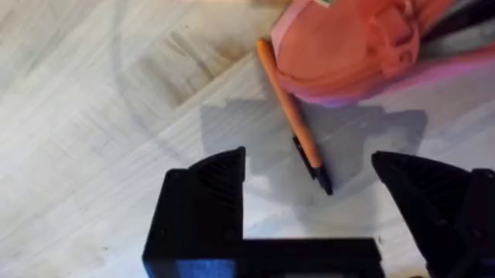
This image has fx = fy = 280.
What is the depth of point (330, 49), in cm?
14.5
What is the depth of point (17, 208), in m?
0.290
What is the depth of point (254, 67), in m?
0.220
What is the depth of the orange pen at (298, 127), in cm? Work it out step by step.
Real size ≈ 14.6 cm
Endpoints: (259, 40), (328, 194)
Size in the image = √((328 - 259)² + (194 - 40)²) = 169 px
Depth = focal length · real size / size in the image = 280 · 14.6 / 169 = 24.2 cm
